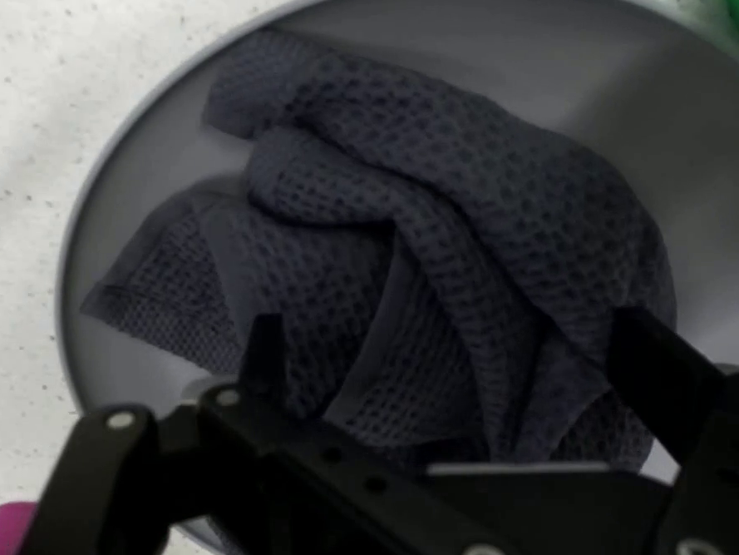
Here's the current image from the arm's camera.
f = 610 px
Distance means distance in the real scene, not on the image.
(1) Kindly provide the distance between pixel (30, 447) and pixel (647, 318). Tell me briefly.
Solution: Around 24.7 centimetres, point to point.
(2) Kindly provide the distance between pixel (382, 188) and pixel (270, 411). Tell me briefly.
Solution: Around 7.4 centimetres, point to point.
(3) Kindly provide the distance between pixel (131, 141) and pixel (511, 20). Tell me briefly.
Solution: Around 11.3 centimetres, point to point.
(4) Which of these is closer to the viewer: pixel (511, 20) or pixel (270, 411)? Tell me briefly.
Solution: Pixel (270, 411), I think.
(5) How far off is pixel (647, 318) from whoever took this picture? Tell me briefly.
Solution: 14.9 centimetres or so.
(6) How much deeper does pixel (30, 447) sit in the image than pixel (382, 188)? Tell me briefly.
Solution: Looks like 9.7 centimetres.
